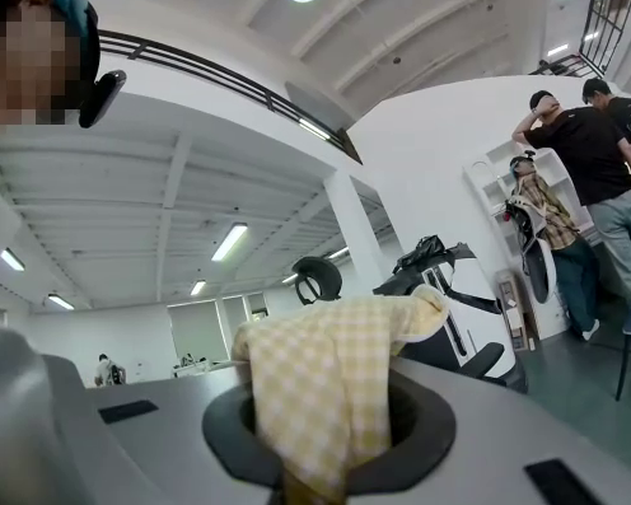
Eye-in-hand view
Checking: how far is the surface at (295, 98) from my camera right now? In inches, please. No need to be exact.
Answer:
About 131 in
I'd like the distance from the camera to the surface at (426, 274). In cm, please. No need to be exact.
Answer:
About 103 cm
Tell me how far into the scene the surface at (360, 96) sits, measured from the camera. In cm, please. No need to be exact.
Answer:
About 442 cm
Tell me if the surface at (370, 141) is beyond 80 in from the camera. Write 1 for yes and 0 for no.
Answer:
1
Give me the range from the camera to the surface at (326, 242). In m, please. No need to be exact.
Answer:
About 4.99 m
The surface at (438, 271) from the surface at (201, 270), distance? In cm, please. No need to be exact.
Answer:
About 449 cm
